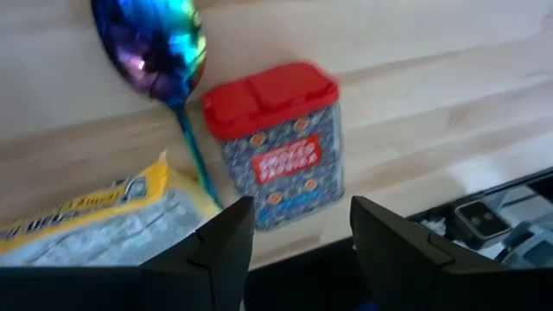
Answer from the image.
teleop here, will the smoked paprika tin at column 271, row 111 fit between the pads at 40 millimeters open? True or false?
false

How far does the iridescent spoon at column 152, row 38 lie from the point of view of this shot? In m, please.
That's 0.12 meters.

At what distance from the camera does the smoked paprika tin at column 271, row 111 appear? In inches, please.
It's roughly 5 inches from the lens.

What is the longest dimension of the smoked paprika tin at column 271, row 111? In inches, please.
close to 3 inches

